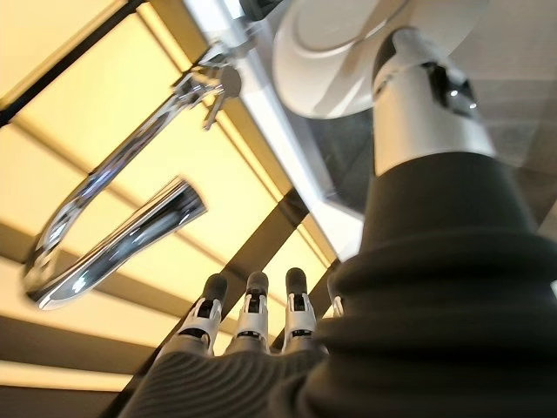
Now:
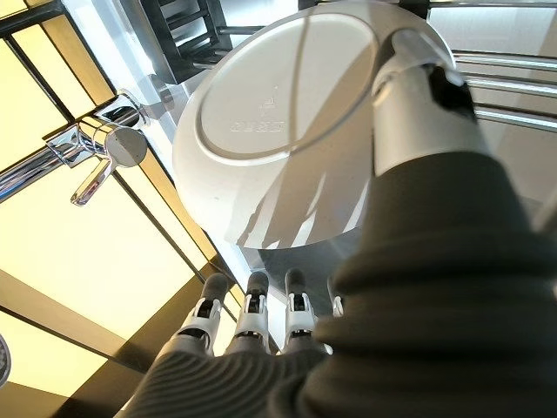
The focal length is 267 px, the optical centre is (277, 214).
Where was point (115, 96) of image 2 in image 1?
[208, 46]
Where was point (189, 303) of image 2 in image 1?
[276, 230]
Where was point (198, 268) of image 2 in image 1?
[278, 201]
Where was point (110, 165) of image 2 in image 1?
[218, 100]
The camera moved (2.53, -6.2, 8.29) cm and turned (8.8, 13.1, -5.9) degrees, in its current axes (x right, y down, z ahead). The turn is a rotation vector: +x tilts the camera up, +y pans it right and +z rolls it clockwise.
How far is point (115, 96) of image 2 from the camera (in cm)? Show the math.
Same point in image 1: (208, 46)
Lens distortion: small
Without the rotation = (208, 46) rotated by (-8.8, -13.1, 5.9) degrees = (163, 79)
Parallax in x = 163 - 115 = 48 px
Pixels from centre = 163 - 277 = -114 px
Depth = (focal length * move right - pixels from centre * move ahead) / parallax = (267 * 2.53 - (-114) * 8.29) / 48 = (675.51 - (-945.06)) / 48 = 1620.57 / 48 = 33.8 cm
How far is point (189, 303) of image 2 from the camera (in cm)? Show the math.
Same point in image 1: (276, 230)
Lens distortion: small
Without the rotation = (276, 230) rotated by (-8.8, -13.1, 5.9) degrees = (209, 270)
Parallax in y = 270 - 303 = -33 px
Pixels from centre = 270 - 214 = 56 px
Depth = (focal length * move down - pixels from centre * move ahead) / parallax = (267 * (-6.2) - 56 * 8.29) / (-33) = (-1655.4 - 464.24) / (-33) = -2119.64 / (-33) = 64.2 cm
